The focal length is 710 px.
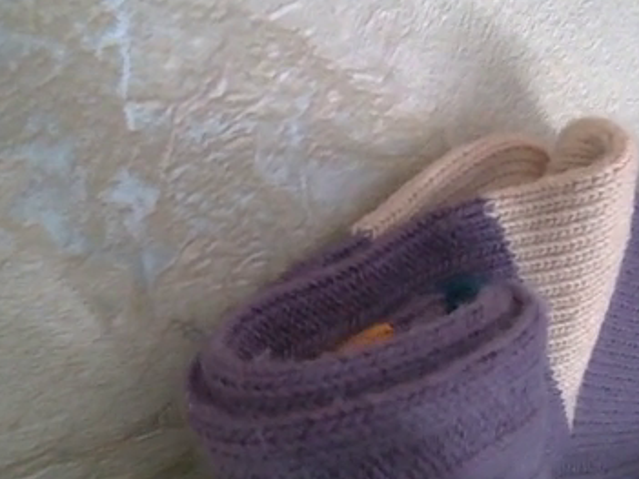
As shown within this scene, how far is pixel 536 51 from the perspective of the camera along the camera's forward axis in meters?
0.118

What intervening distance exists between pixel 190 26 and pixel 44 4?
1.7 cm

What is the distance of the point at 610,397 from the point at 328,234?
0.066m

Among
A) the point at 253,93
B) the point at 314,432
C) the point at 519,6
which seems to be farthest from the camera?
the point at 519,6

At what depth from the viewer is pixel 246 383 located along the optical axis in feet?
0.253

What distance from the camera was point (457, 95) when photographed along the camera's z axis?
0.364 ft

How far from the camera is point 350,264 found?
0.094 meters

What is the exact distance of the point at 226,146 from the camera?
92mm

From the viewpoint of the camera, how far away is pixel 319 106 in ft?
0.322

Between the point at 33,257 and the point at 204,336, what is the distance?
24mm

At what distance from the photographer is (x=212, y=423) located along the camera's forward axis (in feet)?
0.246

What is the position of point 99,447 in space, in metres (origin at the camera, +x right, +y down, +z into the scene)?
(-0.028, 0.026, 0.089)

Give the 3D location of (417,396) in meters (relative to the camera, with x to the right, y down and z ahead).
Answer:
(0.010, 0.017, 0.074)

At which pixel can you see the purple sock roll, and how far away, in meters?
(377, 396), 0.075 meters

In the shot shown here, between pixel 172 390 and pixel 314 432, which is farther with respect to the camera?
pixel 172 390

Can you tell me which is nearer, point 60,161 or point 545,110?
point 60,161

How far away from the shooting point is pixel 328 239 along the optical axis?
0.102 metres
